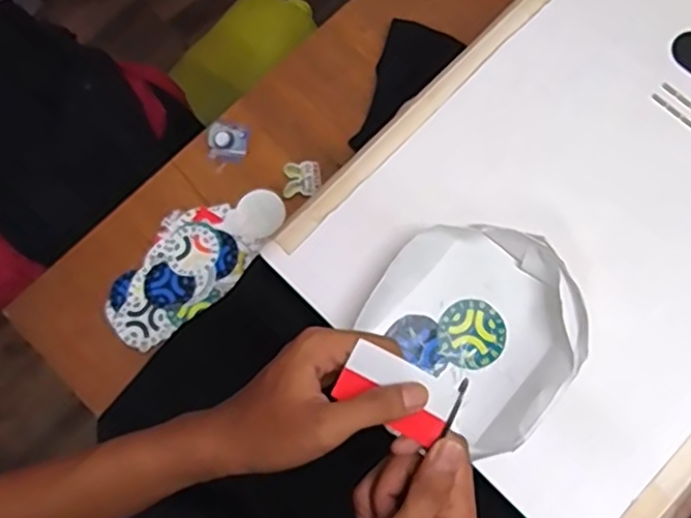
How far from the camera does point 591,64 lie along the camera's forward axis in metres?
0.62

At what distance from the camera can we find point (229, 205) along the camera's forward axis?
0.78m

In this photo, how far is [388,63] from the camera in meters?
0.81

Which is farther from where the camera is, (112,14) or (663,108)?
(112,14)

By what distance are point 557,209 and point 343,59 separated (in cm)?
34.4

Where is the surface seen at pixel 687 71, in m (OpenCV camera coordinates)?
(0.321, -0.176, 0.613)

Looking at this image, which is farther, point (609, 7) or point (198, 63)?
point (198, 63)

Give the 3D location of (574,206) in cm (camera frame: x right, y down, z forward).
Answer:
(20.4, -4.7, 58.8)

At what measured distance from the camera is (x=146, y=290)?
0.76 meters

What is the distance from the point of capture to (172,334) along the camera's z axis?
0.74 metres

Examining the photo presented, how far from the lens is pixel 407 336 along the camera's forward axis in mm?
570

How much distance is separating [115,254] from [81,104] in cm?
36.1

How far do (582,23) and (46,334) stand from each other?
2.072ft

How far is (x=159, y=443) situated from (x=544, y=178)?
1.283ft

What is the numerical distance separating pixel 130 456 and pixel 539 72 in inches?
18.76

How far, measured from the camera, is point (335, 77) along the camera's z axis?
0.80 meters

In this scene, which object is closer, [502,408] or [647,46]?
[502,408]

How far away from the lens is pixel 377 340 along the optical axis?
42.6 cm

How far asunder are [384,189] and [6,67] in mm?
741

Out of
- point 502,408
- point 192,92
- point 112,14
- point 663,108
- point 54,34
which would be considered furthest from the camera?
point 112,14

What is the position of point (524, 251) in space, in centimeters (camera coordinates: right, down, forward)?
(15.2, -0.6, 56.2)

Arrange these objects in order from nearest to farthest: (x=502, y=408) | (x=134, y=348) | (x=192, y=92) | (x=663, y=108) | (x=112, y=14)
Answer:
(x=502, y=408), (x=663, y=108), (x=134, y=348), (x=192, y=92), (x=112, y=14)

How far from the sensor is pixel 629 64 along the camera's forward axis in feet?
2.03
